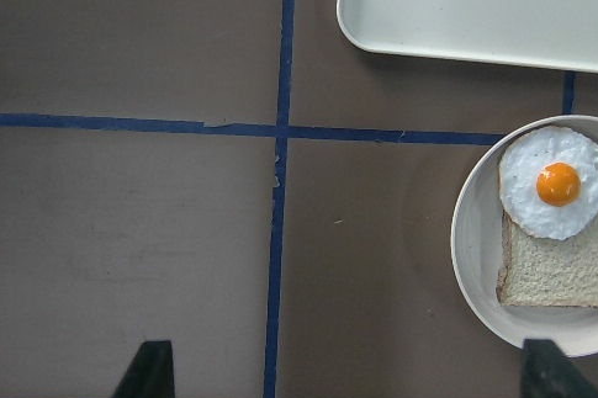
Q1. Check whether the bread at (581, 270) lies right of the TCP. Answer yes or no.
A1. Yes.

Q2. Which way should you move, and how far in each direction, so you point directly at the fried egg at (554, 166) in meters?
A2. 0.188 meters right and 0.011 meters up.

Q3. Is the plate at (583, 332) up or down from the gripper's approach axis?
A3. Down.

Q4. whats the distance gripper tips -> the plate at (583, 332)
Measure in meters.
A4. 0.403 meters.

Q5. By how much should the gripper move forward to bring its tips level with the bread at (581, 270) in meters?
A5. 0.305 meters.

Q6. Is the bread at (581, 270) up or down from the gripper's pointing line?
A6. Down.

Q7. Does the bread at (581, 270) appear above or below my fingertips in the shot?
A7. Above.

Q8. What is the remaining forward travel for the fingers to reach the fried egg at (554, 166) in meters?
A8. 0.298 meters.

